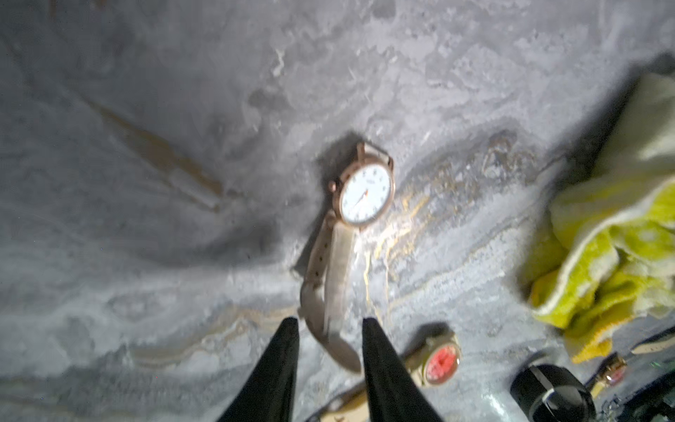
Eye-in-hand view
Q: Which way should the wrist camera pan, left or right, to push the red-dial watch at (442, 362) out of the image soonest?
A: left
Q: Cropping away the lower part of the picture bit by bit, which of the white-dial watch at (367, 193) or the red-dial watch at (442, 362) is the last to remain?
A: the white-dial watch
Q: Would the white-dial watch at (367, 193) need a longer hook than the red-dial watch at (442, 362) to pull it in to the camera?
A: no
